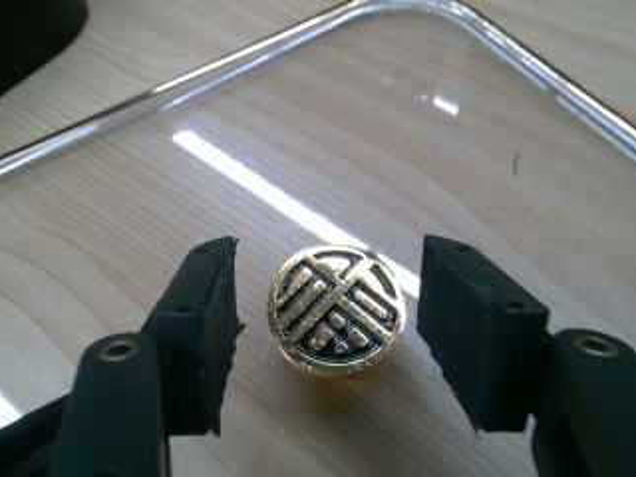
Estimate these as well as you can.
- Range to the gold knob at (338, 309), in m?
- 0.095 metres
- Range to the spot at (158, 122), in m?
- 0.174 metres
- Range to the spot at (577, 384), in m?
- 0.058 metres
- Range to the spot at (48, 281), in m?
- 0.140 metres
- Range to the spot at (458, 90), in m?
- 0.175 metres
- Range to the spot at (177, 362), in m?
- 0.065 metres
